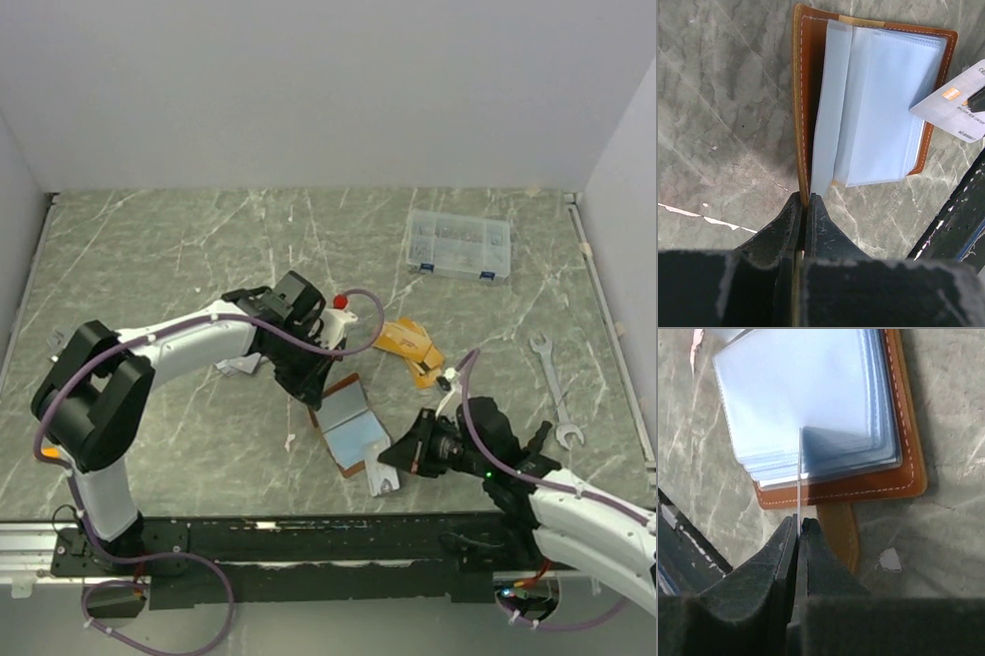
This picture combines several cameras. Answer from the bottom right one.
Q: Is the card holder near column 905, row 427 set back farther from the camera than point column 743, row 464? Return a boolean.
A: false
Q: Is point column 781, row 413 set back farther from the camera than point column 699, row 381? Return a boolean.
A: false
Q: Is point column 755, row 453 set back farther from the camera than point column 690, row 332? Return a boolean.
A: false
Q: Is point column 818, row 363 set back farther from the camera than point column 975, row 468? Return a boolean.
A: true
